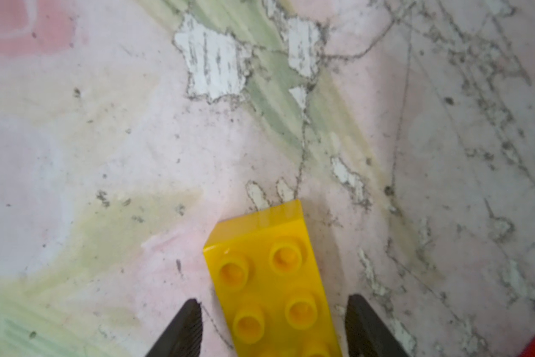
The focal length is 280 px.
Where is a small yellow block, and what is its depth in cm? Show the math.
Position in the image: (259, 255)
Endpoints: (230, 331), (327, 305)
Apparent span = √((327 − 230)² + (331 − 305)²) = 100 px
Physical span ≈ 2.9 cm
Distance = focal length × physical span / apparent span = 280 × 2.9 / 100 = 8.1 cm
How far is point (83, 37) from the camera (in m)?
0.10
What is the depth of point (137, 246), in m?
0.11
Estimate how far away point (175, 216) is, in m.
0.10
